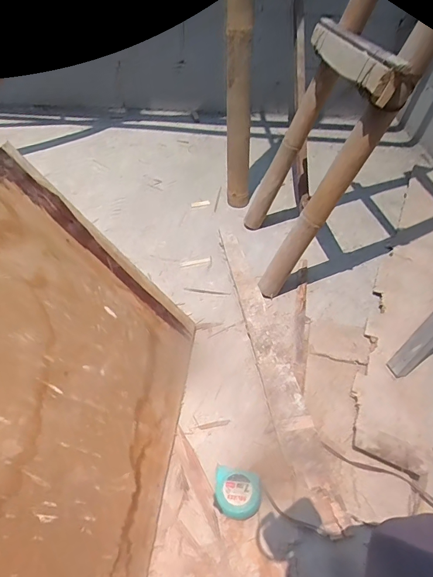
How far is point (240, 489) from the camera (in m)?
0.630
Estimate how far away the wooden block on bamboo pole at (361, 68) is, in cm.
83.7
